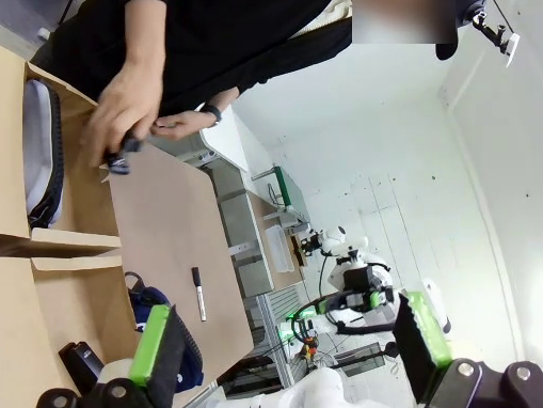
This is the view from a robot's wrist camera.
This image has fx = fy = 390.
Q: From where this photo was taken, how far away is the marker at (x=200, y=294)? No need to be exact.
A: The camera is 0.9 m from the marker at (x=200, y=294).
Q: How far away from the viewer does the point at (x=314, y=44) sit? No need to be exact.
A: Approximately 0.8 m.
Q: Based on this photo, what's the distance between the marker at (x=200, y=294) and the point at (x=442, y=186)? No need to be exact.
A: Just about 2.9 m.
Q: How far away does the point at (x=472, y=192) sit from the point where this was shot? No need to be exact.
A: Looks like 3.2 m.
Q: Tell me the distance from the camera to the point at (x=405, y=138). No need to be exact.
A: Depth: 3.4 m.
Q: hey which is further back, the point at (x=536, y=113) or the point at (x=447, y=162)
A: It would be the point at (x=447, y=162).
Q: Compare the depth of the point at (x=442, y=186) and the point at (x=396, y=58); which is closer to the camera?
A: Going with the point at (x=396, y=58).
